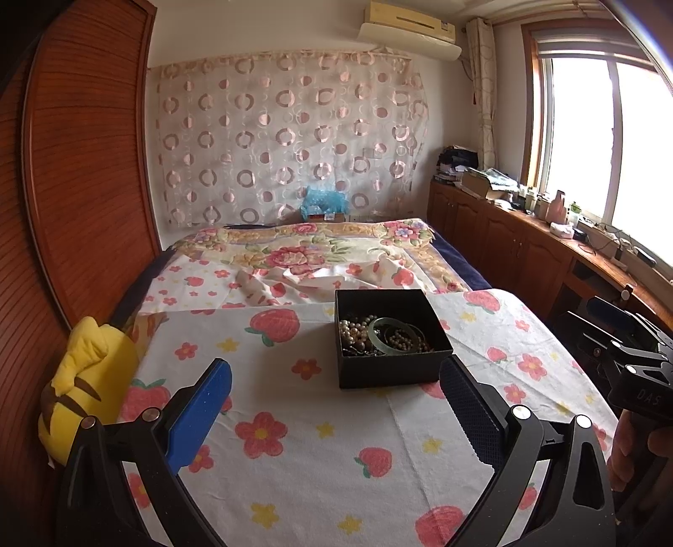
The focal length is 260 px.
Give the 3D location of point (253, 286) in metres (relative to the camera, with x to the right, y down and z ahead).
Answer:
(-0.297, 0.002, 0.905)

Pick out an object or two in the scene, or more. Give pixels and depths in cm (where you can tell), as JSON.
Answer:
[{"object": "green bangle", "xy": [388, 334]}, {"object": "pearl necklace", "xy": [353, 330]}, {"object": "bed", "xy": [319, 261]}, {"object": "strawberry-print cloth", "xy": [319, 458], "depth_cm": 21.0}]

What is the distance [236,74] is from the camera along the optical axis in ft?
4.472

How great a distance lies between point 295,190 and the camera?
6.543 ft

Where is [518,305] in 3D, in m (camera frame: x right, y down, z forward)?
(0.367, 0.039, 0.427)

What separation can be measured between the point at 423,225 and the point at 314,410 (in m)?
1.384

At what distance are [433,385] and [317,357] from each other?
15.2cm

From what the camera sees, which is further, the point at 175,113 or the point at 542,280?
the point at 175,113

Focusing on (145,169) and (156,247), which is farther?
(156,247)

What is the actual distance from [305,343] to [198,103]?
210.0cm

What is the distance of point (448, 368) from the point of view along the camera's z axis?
10.1cm

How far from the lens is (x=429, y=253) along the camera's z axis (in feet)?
4.096

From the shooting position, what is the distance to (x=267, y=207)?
2.009 metres

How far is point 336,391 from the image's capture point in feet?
0.922

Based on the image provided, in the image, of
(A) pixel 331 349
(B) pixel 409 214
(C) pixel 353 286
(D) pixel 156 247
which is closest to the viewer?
(A) pixel 331 349

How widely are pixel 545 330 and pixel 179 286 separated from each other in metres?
1.071

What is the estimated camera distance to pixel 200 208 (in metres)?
1.874

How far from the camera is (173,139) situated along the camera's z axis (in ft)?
4.955
